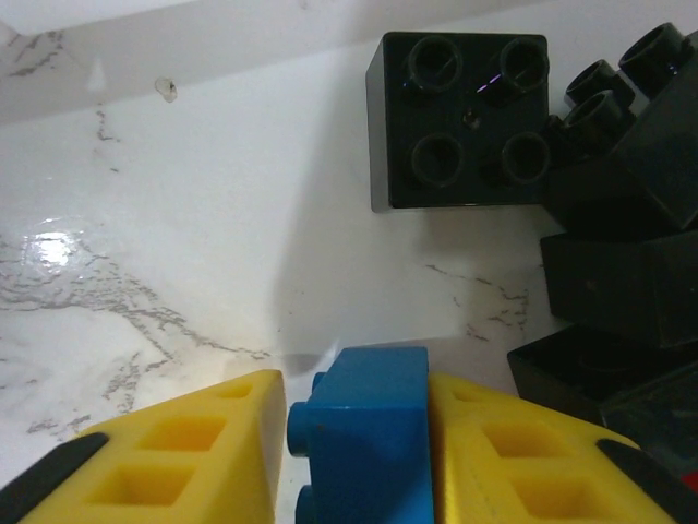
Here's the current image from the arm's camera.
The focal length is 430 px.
**Could you check which is nearer to the camera, point [291, 54] or the blue brick near [360, 431]?**
the blue brick near [360, 431]

**Does the camera see point [394, 235] at a greater distance than the black four-stud brick near [458, 120]?**
yes

**Q: distance between the blue brick near [360, 431] and the black four-stud brick near [458, 120] (m)? A rough figure will do.**
roughly 0.06 meters

**What's the distance between point [563, 171] and point [21, 411] (m)? A rough figure will do.**
roughly 0.12 meters

**What's the 3D distance point [375, 481] to point [394, 235] (m)? A rough figure will do.**
roughly 0.05 meters

**I want to know how far point [21, 411] is from the camera. Measure in m. A rough figure will do.**
roughly 0.09 meters

**Give me the depth of point [375, 481]. Measure in m. A rough figure will do.**
roughly 0.07 meters

